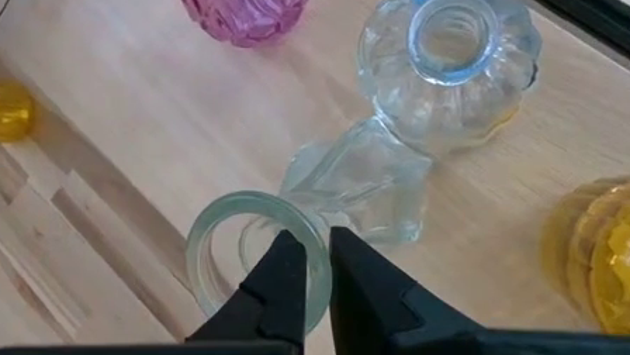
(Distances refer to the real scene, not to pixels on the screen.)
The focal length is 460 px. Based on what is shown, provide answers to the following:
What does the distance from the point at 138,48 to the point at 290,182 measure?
0.404 feet

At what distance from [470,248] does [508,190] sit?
3.1 cm

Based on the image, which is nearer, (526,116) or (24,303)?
(526,116)

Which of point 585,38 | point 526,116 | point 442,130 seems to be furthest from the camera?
point 585,38

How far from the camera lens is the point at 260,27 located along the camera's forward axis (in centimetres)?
20.1

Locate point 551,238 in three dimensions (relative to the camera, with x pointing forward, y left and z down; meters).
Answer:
(0.202, -0.099, 0.026)

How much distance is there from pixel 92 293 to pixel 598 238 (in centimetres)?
43.6

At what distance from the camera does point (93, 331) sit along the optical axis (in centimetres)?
43.8

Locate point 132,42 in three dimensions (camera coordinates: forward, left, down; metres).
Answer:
(0.261, 0.108, -0.080)

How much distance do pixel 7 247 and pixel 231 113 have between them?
1.243 ft

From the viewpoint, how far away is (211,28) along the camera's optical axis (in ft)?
0.660

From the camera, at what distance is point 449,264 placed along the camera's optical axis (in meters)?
0.219

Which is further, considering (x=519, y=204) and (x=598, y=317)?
(x=519, y=204)

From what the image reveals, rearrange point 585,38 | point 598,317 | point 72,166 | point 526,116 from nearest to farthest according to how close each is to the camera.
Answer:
point 598,317, point 526,116, point 585,38, point 72,166

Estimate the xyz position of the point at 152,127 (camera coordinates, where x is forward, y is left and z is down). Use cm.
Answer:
(25.8, 9.5, -2.9)

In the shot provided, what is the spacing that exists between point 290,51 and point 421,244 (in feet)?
0.384

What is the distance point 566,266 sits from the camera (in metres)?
0.169

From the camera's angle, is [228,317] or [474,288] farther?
[474,288]

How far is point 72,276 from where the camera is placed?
0.444m

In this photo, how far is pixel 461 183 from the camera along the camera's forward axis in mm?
218

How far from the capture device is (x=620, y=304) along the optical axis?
0.138 m

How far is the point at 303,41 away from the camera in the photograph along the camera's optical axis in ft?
0.775

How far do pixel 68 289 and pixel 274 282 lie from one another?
0.455 meters
